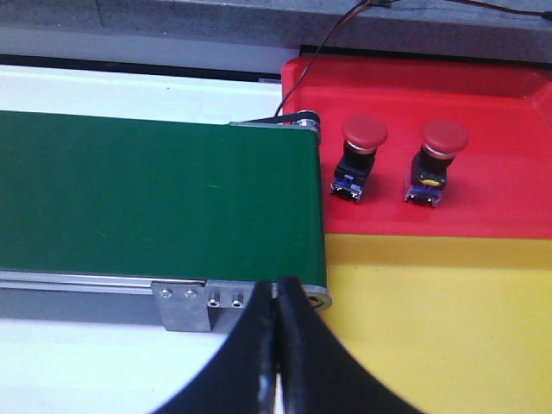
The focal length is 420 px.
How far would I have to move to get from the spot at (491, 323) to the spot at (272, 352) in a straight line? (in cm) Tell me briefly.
31 cm or so.
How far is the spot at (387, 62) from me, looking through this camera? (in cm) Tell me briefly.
Close to 49 cm.
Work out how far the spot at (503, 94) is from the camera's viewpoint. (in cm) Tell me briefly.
Depth: 52 cm.
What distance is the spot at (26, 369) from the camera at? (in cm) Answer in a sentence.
I'd estimate 29 cm.
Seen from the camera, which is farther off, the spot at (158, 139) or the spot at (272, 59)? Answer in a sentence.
I'd go with the spot at (272, 59).
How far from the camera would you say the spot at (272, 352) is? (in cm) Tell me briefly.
Somewhere near 8 cm.
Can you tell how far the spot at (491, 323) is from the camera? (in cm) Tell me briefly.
33 cm or so.
